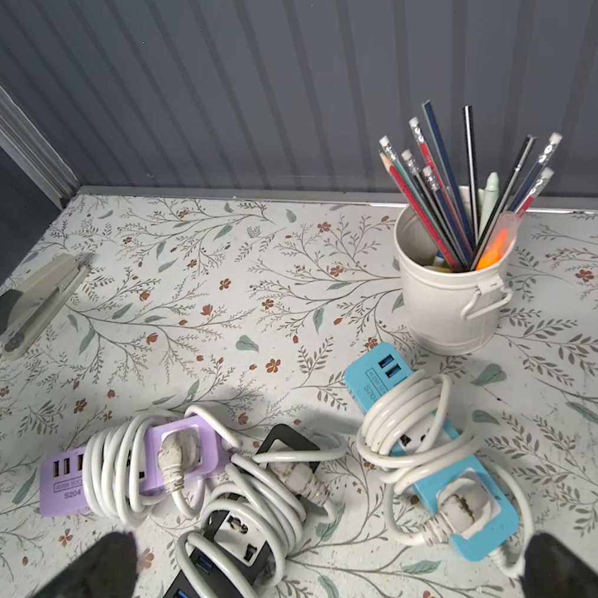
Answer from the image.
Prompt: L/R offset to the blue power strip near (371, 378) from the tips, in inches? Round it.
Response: 1 in to the right.

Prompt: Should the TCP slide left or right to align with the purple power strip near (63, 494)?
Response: Left.

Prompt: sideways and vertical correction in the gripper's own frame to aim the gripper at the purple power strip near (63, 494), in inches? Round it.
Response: 9 in to the left, then 7 in down.

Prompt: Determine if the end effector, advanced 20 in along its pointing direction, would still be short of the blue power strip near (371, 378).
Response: No.

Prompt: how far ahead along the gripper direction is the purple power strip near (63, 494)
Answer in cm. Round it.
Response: 18 cm.

